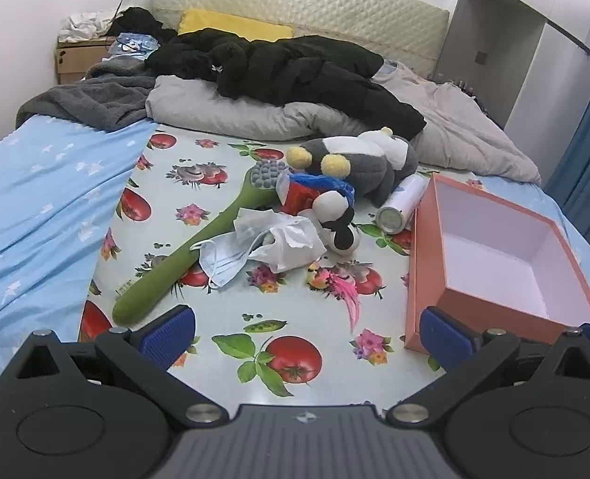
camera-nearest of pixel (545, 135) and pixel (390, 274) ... pixel (390, 274)
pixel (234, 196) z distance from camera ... 65.5 cm
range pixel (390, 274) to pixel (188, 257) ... 32.7 cm
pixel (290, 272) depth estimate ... 53.6 cm
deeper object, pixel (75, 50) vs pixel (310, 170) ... pixel (75, 50)
